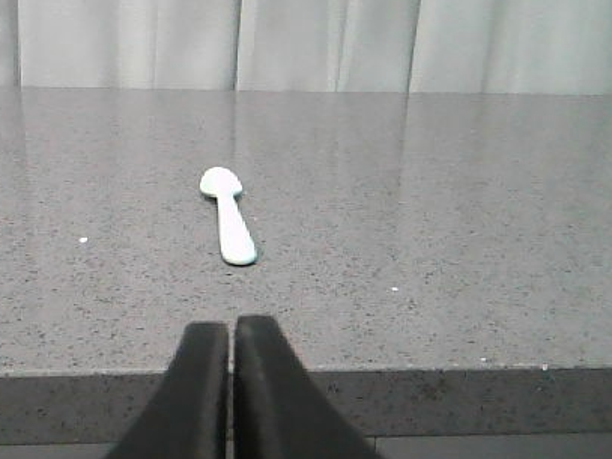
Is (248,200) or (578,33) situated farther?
(578,33)

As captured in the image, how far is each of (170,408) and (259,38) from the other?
34.45 inches

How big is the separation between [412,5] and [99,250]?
24.92 inches

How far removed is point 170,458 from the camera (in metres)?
0.079

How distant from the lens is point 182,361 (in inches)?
4.03

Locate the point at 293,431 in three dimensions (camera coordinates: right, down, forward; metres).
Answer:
(-0.001, 0.022, 0.086)

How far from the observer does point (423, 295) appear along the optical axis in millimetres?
446

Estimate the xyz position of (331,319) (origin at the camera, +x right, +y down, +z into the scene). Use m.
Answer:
(0.013, 0.049, 0.411)

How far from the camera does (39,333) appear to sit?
0.374 meters

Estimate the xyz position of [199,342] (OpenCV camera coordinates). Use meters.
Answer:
(-0.016, 0.016, 0.109)

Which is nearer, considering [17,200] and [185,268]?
[185,268]

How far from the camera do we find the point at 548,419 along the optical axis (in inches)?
15.77

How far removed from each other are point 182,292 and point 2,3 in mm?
612

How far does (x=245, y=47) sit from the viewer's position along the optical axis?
0.925 meters

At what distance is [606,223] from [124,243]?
35.1 cm

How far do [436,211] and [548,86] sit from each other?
1.746 ft

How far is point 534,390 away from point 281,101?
57.0 centimetres

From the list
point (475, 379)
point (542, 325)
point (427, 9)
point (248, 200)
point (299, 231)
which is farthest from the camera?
point (427, 9)

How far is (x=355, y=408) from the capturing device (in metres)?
0.379

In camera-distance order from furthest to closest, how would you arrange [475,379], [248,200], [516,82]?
[516,82]
[248,200]
[475,379]

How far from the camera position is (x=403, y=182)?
25.06 inches

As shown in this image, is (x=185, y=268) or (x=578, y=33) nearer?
(x=185, y=268)

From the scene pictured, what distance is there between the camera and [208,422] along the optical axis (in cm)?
8.7
